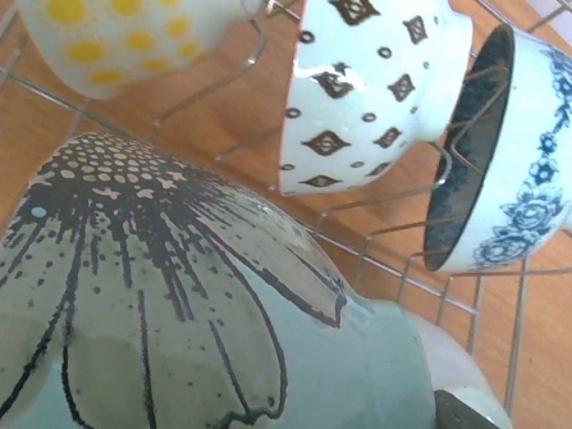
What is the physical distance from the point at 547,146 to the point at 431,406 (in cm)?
14.3

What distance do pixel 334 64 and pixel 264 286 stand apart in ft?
0.342

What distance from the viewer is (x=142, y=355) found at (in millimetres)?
62

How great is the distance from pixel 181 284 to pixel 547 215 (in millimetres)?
179

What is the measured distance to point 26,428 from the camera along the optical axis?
0.177ft

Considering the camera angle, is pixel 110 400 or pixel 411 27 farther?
pixel 411 27

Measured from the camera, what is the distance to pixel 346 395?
75 mm

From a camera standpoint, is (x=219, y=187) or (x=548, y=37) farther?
(x=548, y=37)

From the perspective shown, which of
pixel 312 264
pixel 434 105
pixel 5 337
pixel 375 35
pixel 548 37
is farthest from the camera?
pixel 548 37

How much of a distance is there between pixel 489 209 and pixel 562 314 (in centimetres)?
23.1

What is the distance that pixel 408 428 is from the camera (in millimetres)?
80

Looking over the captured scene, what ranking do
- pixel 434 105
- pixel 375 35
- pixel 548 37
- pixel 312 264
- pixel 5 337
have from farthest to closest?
pixel 548 37 → pixel 434 105 → pixel 375 35 → pixel 312 264 → pixel 5 337

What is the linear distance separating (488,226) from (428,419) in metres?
0.136

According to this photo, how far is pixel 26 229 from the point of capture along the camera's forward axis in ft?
0.214

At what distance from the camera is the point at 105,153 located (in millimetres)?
85

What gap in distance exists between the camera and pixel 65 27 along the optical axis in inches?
5.76

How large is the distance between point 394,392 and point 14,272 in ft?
0.197

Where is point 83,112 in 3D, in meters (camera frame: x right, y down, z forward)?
(-0.094, -0.048, 0.228)

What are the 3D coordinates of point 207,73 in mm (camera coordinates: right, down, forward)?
(-42, -75, 269)

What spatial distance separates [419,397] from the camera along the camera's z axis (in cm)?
8.4

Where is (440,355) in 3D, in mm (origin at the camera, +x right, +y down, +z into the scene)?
(58, 53, 193)

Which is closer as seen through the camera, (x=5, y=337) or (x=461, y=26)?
(x=5, y=337)

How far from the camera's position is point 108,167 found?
81 mm
